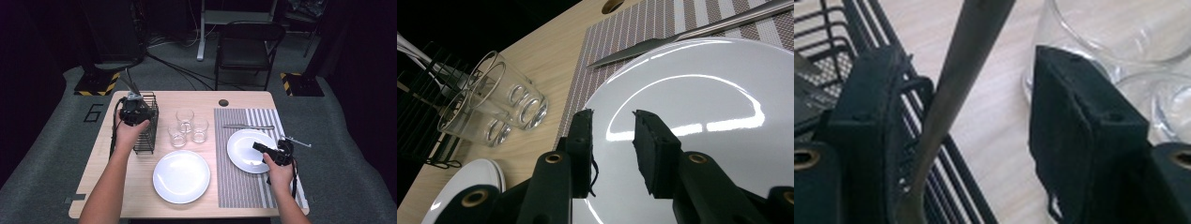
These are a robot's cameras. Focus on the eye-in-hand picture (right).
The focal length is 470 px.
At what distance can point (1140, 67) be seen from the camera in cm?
20.9

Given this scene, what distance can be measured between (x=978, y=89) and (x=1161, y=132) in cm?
10.7

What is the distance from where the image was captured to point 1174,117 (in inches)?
11.28

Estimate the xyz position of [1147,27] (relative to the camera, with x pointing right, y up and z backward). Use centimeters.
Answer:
(8.2, 4.7, -26.3)

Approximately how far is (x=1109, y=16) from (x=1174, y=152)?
0.681ft

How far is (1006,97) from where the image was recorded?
0.290 meters

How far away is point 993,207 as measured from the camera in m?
0.258

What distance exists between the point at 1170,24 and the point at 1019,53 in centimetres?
9.4

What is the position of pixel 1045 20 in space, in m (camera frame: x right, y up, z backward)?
(0.025, 0.045, -0.231)

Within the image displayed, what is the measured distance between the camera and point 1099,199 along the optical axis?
3.33 inches

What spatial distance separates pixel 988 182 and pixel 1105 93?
18.1 centimetres

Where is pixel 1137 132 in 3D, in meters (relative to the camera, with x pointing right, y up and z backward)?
(0.023, -0.003, -0.080)

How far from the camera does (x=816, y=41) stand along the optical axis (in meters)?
0.285

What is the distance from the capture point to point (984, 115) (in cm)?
28.2

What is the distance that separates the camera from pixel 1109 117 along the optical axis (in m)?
0.083

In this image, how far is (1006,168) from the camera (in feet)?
0.882

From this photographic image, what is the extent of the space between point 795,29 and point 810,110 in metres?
0.130

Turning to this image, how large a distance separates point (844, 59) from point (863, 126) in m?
0.218
